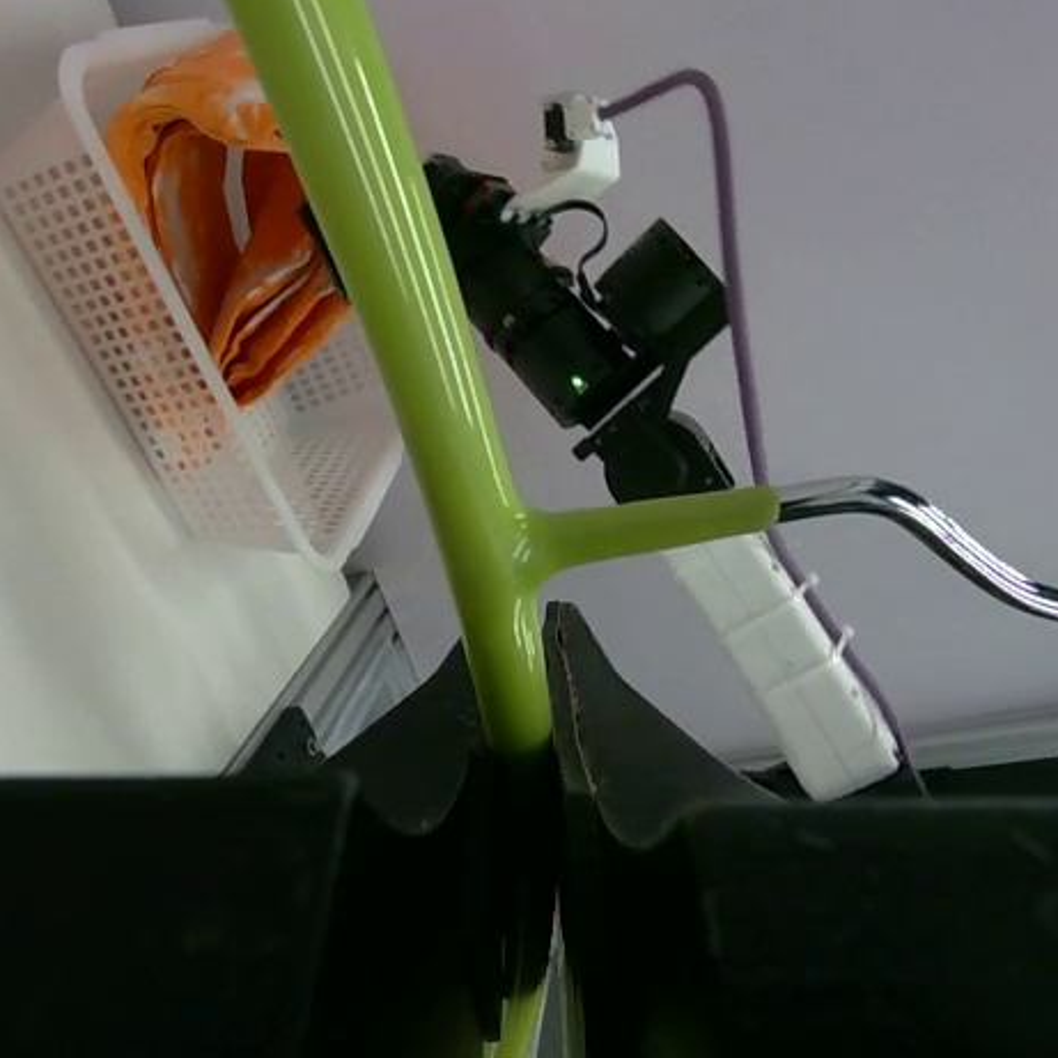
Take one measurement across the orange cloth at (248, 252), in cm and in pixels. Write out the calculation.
Actual size ≈ 17.4 cm
Edges: (162, 69), (300, 362)
Size in pixels = √((300 - 162)² + (362 - 69)²) = 324 px
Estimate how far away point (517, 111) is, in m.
0.715
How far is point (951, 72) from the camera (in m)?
0.653
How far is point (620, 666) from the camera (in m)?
0.889
